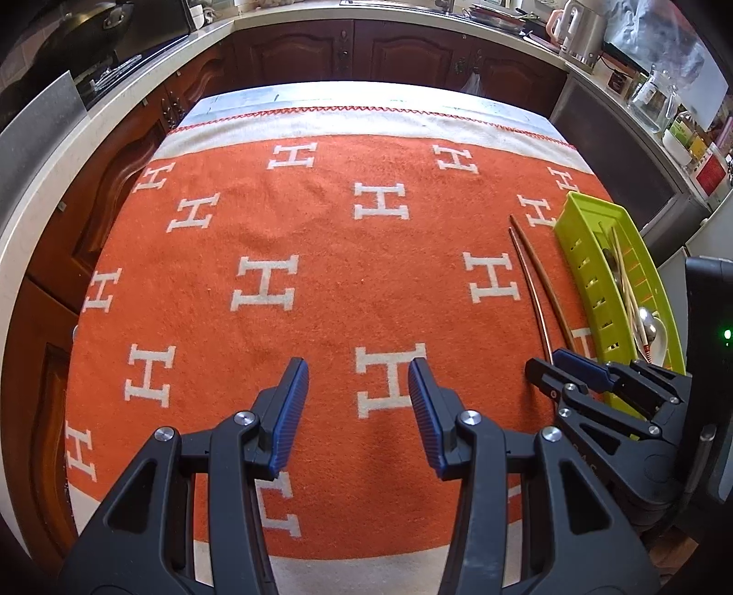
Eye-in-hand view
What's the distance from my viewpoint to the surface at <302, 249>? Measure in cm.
21.0cm.
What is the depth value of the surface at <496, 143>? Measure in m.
0.306m.
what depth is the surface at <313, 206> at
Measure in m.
0.231m.
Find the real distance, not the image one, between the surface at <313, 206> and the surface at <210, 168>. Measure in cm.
13.8cm.
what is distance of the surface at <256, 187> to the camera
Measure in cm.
24.0cm.
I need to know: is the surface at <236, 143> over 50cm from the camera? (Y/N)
N.
